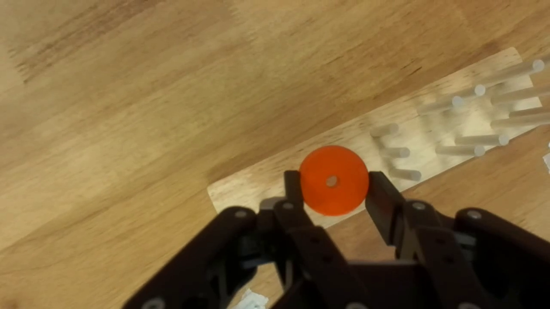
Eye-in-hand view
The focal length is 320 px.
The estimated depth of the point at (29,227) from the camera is 19.0 centimetres.
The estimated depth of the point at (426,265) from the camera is 8.6 centimetres.
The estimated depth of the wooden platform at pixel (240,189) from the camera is 18.8 centimetres.
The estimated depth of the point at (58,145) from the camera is 19.2 centimetres.
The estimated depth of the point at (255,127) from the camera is 20.1 centimetres.
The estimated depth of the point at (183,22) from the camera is 19.8 centimetres.
